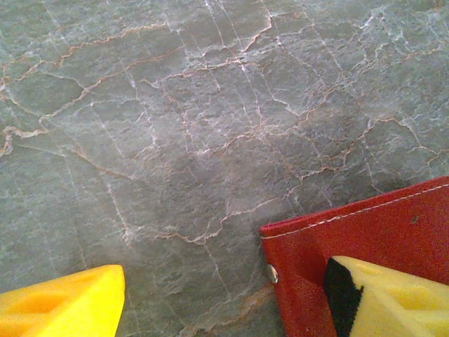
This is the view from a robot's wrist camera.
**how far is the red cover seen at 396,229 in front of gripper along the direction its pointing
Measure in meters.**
Approx. 0.013 meters

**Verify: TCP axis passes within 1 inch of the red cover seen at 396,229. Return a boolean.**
False

